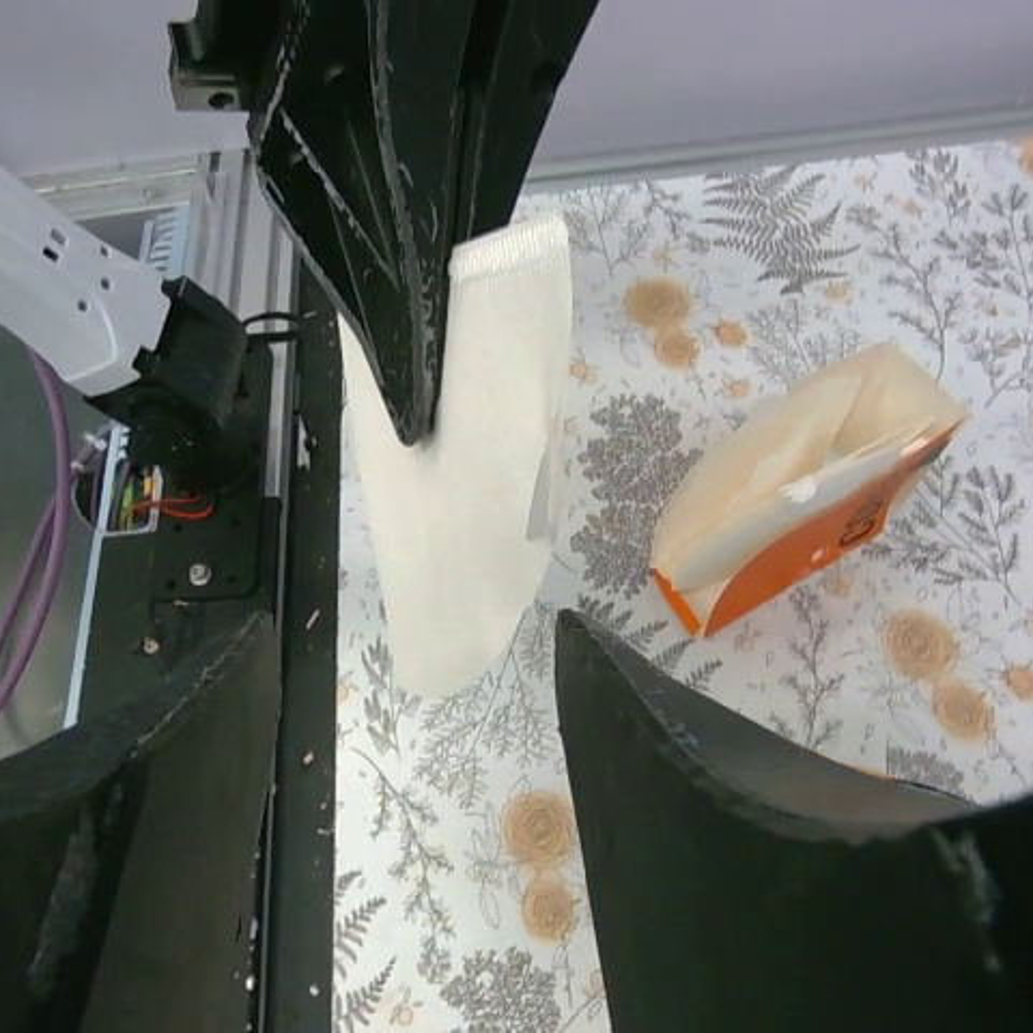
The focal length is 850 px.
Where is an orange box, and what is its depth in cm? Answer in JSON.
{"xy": [803, 485], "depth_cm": 38.5}
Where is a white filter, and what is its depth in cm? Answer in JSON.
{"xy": [459, 504], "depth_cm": 19.2}
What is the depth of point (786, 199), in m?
0.621
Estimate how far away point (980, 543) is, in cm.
49.3
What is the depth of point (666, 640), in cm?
49.4
